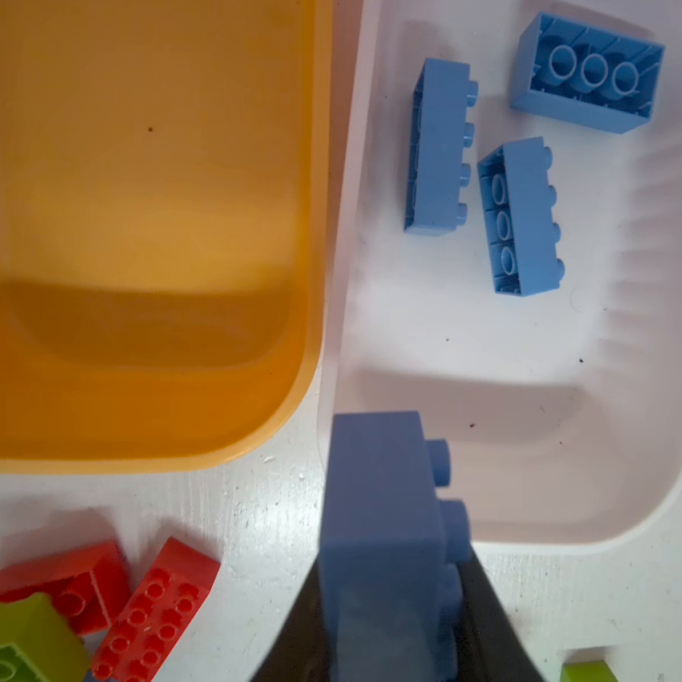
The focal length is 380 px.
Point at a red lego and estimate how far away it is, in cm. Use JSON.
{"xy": [174, 588], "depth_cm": 19.4}
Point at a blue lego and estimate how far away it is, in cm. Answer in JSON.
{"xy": [585, 74], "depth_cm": 18.3}
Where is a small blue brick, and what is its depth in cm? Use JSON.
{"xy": [517, 190], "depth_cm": 16.8}
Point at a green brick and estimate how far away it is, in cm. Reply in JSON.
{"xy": [15, 642], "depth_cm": 15.8}
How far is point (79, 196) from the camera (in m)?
0.17
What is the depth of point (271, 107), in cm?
17.7
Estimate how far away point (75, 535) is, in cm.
20.1
